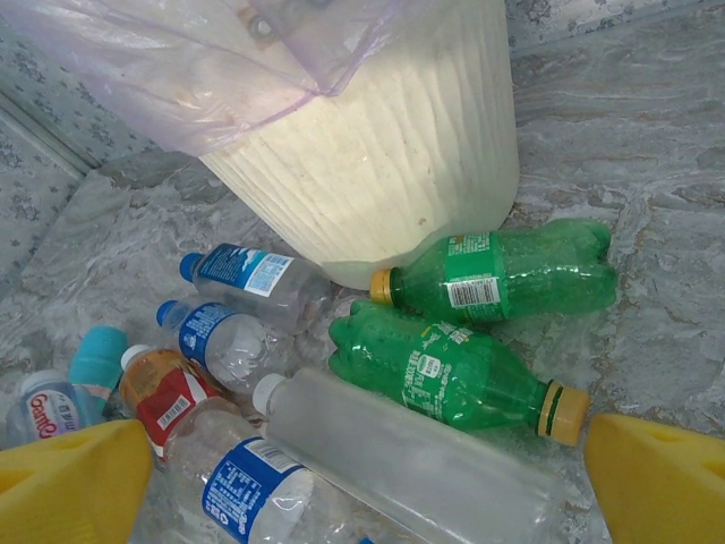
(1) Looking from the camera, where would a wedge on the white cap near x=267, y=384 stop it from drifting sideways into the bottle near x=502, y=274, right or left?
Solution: right
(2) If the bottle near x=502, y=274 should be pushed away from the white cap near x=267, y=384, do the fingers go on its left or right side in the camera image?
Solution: left
